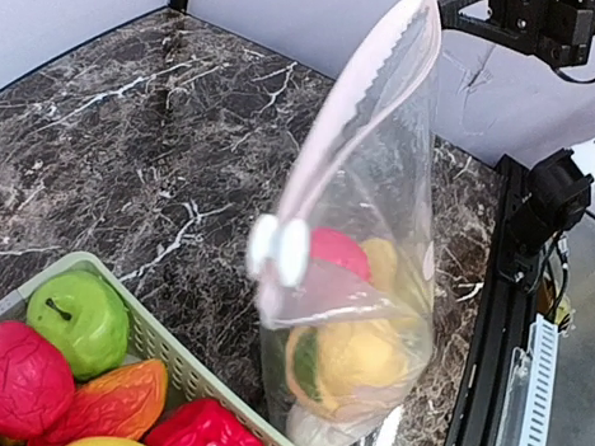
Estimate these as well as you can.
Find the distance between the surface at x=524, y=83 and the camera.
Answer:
Roughly 25.4 in from the viewpoint.
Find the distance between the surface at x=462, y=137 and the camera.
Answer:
Roughly 30.0 in from the viewpoint.
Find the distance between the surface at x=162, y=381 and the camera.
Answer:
Roughly 10.8 in from the viewpoint.
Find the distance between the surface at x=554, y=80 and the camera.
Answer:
Roughly 24.3 in from the viewpoint.
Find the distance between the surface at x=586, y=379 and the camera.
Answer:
Roughly 17.8 in from the viewpoint.
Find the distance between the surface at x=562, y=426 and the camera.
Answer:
Roughly 15.7 in from the viewpoint.
